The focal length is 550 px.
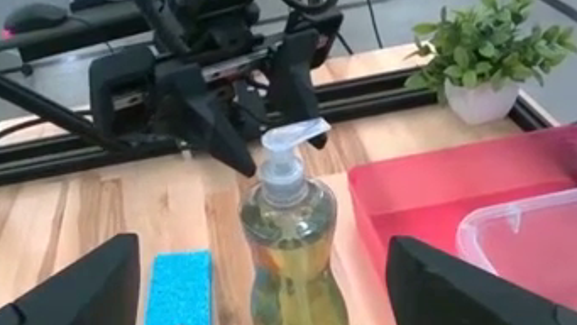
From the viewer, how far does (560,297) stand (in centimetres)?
45.2

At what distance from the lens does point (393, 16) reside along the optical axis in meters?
2.927

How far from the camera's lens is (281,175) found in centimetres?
32.1

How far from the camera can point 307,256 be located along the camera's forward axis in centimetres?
33.6

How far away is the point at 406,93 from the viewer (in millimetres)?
773

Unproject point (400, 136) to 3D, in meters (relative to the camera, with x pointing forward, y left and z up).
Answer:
(0.723, -0.139, 0.033)

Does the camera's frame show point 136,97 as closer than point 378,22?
Yes

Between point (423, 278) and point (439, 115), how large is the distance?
2.249 feet

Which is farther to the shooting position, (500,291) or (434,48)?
(434,48)

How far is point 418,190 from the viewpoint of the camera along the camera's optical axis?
60.7 centimetres

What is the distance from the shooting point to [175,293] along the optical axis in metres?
0.517

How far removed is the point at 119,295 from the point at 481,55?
2.067 feet

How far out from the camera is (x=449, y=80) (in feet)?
2.296

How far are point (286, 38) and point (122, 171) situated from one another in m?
0.382

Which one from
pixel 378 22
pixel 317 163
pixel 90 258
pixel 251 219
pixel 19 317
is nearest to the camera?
pixel 19 317

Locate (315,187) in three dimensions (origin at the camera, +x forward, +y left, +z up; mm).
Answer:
(346, -15, -15)

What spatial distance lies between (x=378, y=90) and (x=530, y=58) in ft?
0.666
